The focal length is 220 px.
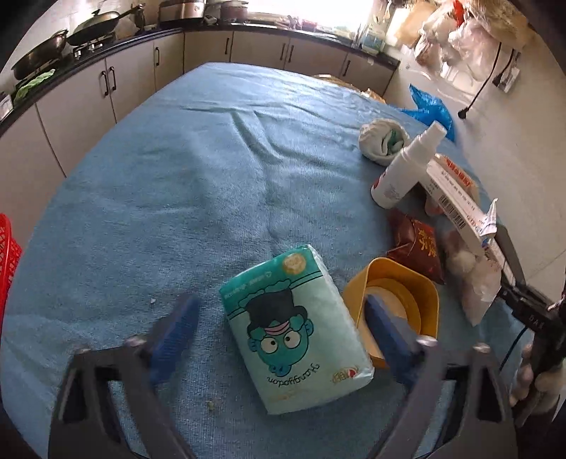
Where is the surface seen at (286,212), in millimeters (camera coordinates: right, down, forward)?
(3, -18, 166)

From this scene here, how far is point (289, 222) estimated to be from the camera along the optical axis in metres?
0.162

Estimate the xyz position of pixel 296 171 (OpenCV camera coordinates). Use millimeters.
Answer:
(14, -60, 197)

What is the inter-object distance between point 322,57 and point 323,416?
1561mm

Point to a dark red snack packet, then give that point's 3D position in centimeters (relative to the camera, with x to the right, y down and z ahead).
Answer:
[420, 250], at (10.3, 1.2, 13.8)

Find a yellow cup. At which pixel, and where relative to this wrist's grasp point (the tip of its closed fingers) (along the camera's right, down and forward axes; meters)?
[399,300], offset (0.081, 0.010, -0.002)

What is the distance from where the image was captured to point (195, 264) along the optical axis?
0.128 m

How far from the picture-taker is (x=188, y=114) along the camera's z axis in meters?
0.221

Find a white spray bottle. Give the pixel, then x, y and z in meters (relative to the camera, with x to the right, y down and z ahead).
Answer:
(406, 169), at (0.107, -0.056, 0.158)

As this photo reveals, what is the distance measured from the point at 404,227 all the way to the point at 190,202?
171 millimetres

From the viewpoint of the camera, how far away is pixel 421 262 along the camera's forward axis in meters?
0.137

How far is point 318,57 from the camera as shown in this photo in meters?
1.022

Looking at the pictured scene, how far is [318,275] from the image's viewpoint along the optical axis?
96mm

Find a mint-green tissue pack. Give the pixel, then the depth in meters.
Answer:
[297, 326], 0.089 meters

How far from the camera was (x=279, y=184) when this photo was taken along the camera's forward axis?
18.2cm

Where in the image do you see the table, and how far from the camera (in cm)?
(184, 184), 16.1 cm

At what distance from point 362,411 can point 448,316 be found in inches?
4.62

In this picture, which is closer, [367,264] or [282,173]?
[367,264]

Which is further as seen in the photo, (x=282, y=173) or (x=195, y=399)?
(x=282, y=173)

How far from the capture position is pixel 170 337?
0.072 meters

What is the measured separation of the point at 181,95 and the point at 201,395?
1.168 feet

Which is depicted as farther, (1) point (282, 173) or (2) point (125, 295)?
(1) point (282, 173)
